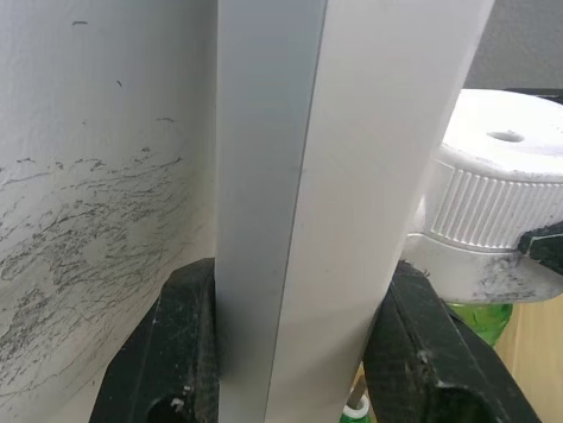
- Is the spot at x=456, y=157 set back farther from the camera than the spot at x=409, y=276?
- Yes.
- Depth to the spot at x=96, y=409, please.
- Around 6.0 centimetres.
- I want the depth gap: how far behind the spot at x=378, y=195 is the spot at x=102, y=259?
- Around 5.7 centimetres.
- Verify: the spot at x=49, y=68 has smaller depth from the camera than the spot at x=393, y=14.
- No.
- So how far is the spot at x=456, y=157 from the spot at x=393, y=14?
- Around 5.4 centimetres.
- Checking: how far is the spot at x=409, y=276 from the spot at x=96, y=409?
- Around 5.3 centimetres.
